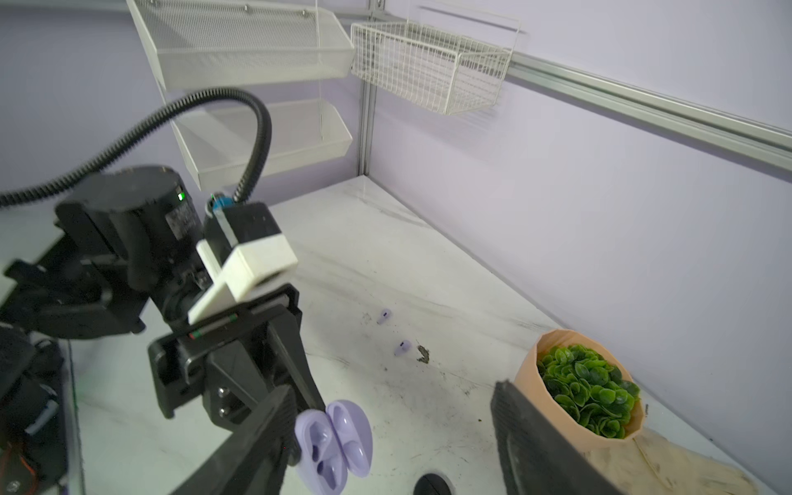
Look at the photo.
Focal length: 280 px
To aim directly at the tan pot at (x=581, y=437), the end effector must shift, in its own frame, down.
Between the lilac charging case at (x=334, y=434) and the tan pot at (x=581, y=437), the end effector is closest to the lilac charging case.
